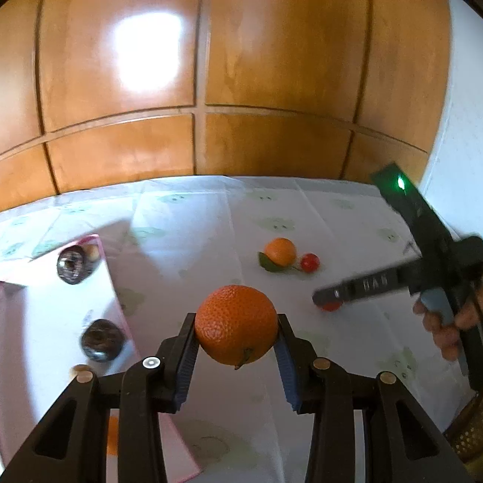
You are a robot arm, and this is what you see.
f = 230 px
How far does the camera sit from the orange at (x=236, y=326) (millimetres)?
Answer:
Somewhere near 92mm.
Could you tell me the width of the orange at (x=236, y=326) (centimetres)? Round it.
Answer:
4cm or so.
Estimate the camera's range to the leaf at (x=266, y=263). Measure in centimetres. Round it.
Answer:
The depth is 28cm.
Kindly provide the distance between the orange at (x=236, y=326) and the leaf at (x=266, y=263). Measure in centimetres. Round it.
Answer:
It's about 20cm.
